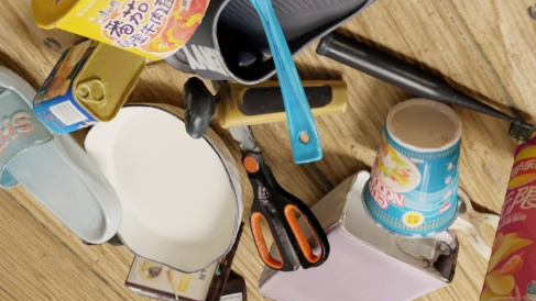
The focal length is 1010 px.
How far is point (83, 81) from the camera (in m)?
1.000
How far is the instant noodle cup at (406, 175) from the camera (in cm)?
96.3
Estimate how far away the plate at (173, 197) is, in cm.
112.1
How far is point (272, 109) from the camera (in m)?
0.945
